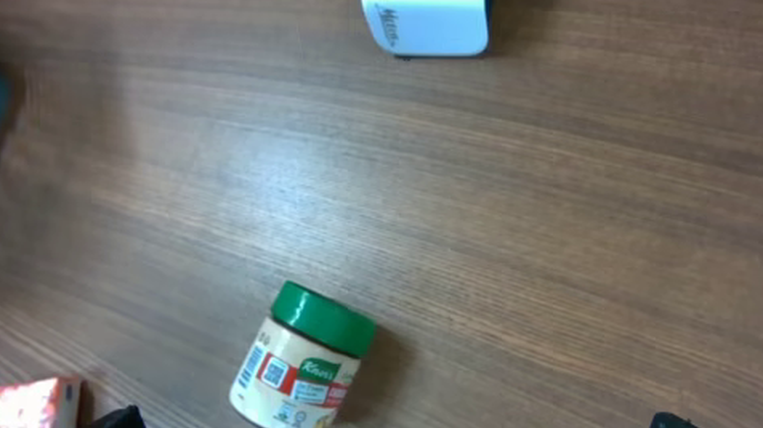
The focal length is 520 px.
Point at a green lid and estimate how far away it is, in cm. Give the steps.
Pixel: (305, 311)
Edge pixels: (277, 297), (369, 342)
Size in pixels = √((369 − 277)² + (342 − 297)²) = 102 px
True size ≈ 6.2 cm
Distance = focal length × true size / size in pixels = 520 × 6.2 / 102 = 31.6 cm
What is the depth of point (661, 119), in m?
0.337
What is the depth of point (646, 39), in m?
0.355
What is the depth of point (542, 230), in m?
0.342
